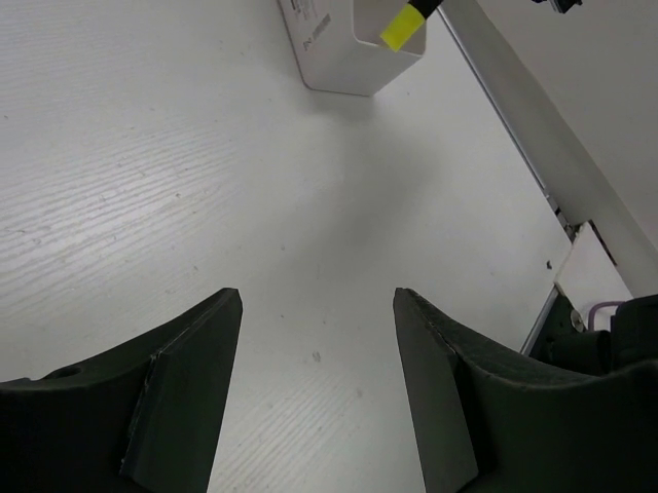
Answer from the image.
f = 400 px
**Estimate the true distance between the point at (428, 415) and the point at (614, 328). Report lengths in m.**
Roughly 0.393 m in a straight line.

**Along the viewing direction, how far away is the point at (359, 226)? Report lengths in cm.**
35.4 cm or so.

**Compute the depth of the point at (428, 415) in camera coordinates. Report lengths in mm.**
The point at (428, 415) sits about 97 mm away.

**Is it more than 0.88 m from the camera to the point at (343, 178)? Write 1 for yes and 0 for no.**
0

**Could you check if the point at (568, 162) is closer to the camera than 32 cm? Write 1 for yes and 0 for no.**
0

